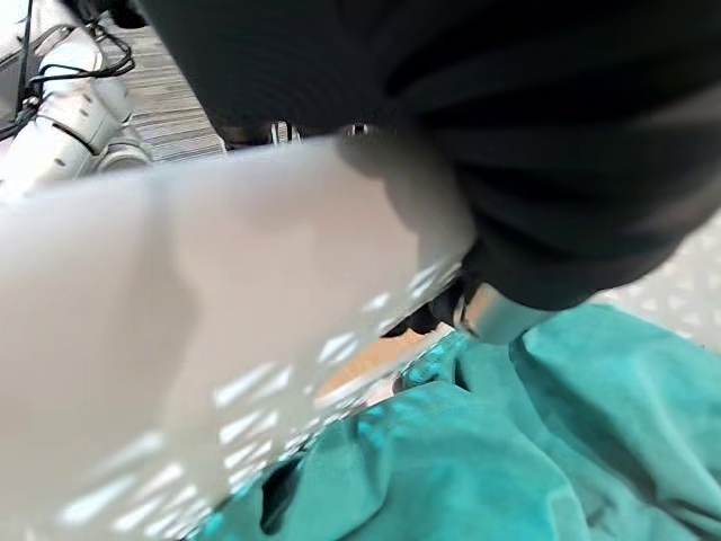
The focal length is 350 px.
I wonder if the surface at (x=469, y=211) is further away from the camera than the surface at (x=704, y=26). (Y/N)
Y

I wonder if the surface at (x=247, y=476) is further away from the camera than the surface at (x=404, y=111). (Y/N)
Y

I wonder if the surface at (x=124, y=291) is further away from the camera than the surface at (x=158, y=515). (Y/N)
N

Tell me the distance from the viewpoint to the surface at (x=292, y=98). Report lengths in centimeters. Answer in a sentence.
Relative to the camera, the surface at (x=292, y=98) sits at a depth of 6.2cm.

